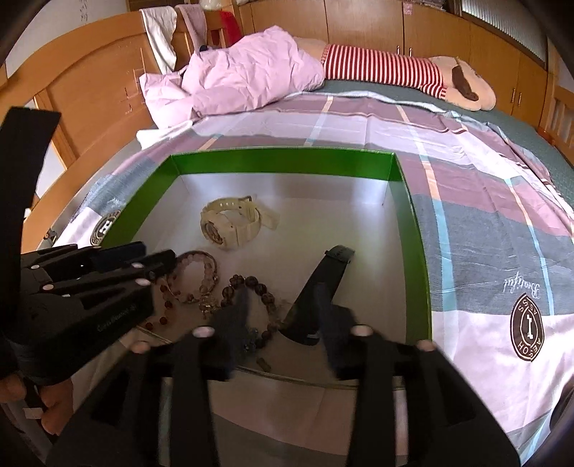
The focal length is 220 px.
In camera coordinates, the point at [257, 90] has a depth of 50 cm.
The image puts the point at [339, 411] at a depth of 12 cm.
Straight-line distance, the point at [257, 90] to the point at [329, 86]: 31 cm.
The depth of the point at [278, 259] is 22 cm.
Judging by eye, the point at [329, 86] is 65 cm from the camera.
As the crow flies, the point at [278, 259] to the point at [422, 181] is 24 cm.
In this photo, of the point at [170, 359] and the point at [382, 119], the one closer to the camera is the point at [170, 359].
